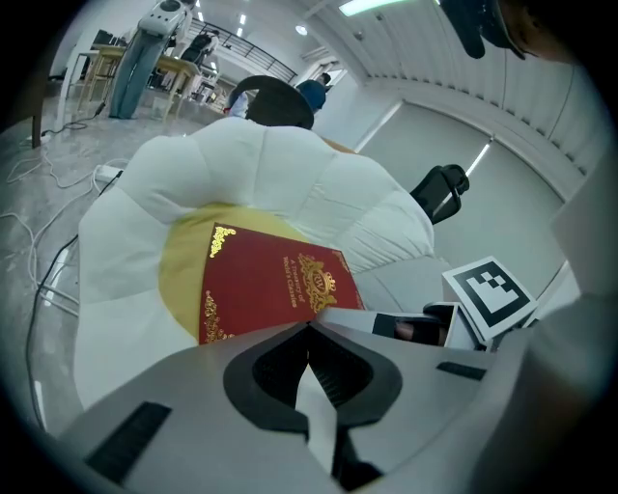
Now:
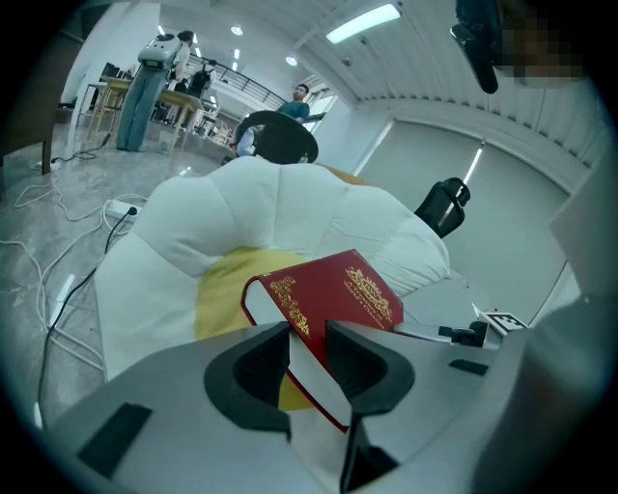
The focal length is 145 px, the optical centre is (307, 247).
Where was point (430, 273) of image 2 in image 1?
[411, 247]
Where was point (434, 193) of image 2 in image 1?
[431, 176]
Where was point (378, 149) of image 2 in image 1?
[382, 128]
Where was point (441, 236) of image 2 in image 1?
[432, 219]
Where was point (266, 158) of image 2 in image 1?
[256, 121]
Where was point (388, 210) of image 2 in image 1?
[375, 180]
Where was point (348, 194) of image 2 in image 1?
[334, 160]
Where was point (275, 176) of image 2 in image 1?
[260, 136]
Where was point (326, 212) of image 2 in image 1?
[310, 176]
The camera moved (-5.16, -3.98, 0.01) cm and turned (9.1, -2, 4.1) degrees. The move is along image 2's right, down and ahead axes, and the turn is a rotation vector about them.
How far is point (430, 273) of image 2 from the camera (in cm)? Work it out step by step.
Same point in image 1: (411, 247)
Lens distortion: too large to triangulate
Estimated depth ≈ 34.7 cm
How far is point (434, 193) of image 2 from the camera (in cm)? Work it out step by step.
Same point in image 1: (431, 176)
Lens distortion: too large to triangulate
Estimated depth ≈ 83.0 cm
